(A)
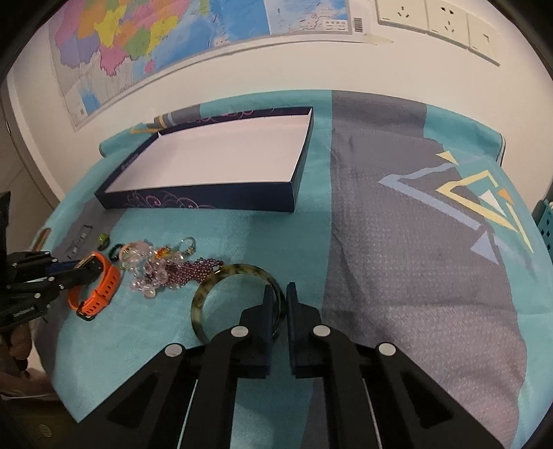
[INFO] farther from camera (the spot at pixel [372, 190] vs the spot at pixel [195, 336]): spot at pixel [372, 190]
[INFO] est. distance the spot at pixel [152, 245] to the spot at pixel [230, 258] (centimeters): 8.8
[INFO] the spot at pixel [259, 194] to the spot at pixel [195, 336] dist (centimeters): 11.6
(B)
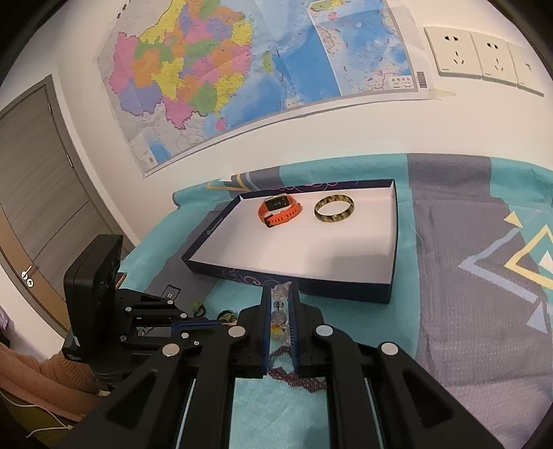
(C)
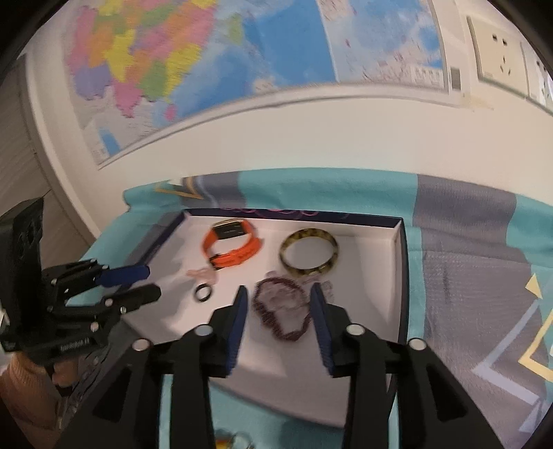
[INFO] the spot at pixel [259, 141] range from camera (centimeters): 28.0
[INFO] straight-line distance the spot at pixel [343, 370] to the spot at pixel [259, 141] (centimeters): 28.9
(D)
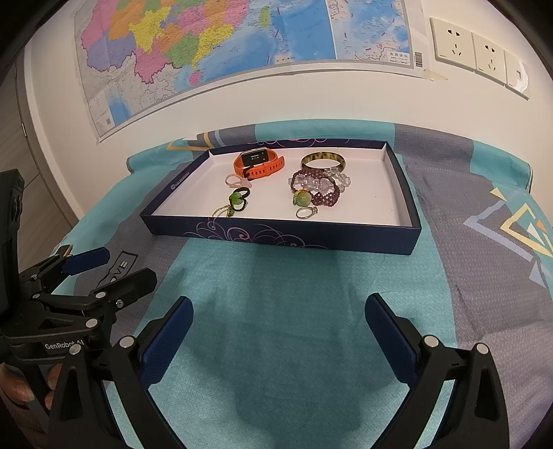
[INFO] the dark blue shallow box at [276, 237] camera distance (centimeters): 18.2
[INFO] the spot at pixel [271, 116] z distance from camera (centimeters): 35.4
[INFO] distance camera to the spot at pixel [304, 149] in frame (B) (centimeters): 39.0
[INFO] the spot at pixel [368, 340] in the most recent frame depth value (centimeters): 11.6
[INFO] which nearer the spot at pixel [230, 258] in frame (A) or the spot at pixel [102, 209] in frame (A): spot at pixel [230, 258] in frame (A)
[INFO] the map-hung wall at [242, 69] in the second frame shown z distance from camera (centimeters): 31.3
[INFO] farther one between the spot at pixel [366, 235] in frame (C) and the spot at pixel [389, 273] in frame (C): spot at pixel [366, 235] in frame (C)
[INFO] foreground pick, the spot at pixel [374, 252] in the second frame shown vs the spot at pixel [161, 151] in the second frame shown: spot at pixel [374, 252] in the second frame shown
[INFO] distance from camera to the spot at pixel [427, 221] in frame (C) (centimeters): 21.9
